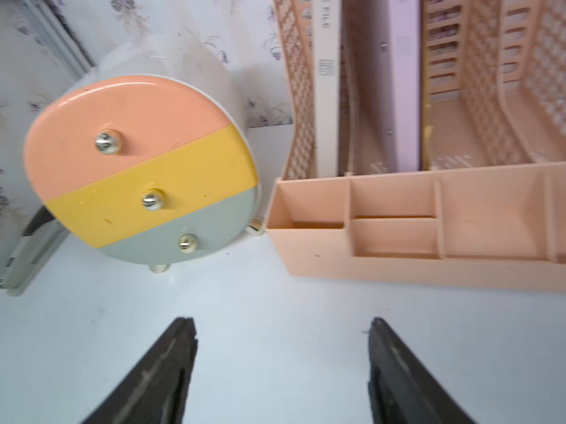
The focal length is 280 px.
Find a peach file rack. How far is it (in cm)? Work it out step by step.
Location: (479, 235)
Edge pixels: (468, 168), (468, 286)
Span in pixels = 286 - 168 = 118 px
Physical span ≈ 10.5 cm
Depth = focal length × physical span / span in pixels = 280 × 10.5 / 118 = 24.9 cm
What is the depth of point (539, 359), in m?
0.227
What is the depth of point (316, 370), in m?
0.270
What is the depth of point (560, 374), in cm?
21.7
